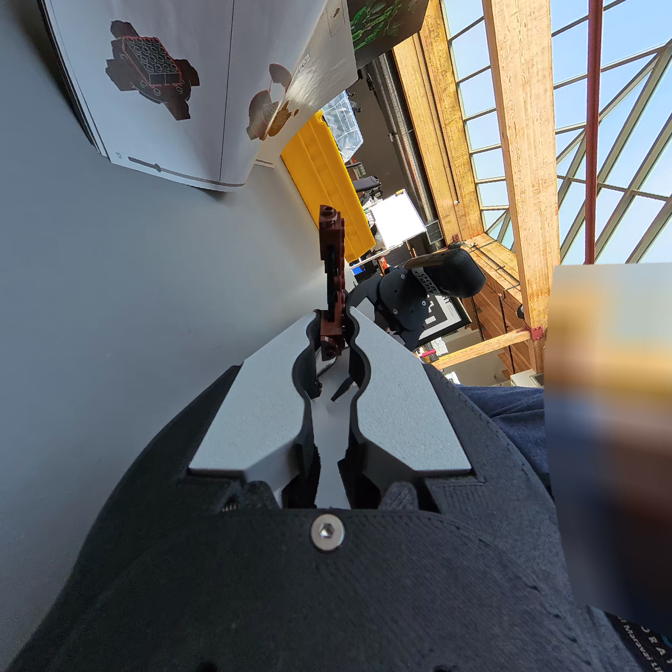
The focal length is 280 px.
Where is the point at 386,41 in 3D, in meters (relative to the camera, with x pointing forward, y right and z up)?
(0.358, 0.064, 0.374)

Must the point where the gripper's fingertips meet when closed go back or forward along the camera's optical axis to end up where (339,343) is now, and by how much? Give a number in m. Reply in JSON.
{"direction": "back", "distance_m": 0.019}

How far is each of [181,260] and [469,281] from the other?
0.724 ft

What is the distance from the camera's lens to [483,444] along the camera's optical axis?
6.9cm

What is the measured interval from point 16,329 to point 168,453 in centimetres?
7.0

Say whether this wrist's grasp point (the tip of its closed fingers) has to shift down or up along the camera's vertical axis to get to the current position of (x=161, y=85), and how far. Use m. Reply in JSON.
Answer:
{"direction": "up", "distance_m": 0.143}

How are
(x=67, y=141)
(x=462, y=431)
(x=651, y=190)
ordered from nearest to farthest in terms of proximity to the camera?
1. (x=462, y=431)
2. (x=67, y=141)
3. (x=651, y=190)

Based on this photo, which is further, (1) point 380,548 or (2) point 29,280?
(2) point 29,280

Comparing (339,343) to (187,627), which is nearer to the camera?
(187,627)

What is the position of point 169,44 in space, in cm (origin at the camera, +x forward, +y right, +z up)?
(17.2, -10.2, 17.8)

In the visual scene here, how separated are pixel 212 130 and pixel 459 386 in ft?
1.792

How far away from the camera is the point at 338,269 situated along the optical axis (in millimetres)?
132

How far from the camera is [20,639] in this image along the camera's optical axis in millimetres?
68

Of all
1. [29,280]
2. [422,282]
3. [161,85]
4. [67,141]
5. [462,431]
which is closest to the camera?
[462,431]

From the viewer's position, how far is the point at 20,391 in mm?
83

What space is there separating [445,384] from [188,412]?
2.97 inches

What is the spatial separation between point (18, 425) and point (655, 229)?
23.360 feet

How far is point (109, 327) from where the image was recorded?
11.5 cm

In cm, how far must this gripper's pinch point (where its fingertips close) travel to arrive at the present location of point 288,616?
12.5

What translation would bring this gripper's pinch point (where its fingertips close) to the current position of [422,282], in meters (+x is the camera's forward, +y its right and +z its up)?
(0.163, 0.098, 0.046)

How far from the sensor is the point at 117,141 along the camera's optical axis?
15.5 centimetres

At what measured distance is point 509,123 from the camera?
352.9 cm

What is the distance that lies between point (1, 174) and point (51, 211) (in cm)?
1.5

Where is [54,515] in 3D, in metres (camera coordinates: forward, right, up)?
(0.080, -0.080, -0.051)

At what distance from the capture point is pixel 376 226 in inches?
165.21

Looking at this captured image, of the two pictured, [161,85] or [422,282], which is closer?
[161,85]

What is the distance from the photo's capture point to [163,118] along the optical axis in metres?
0.184
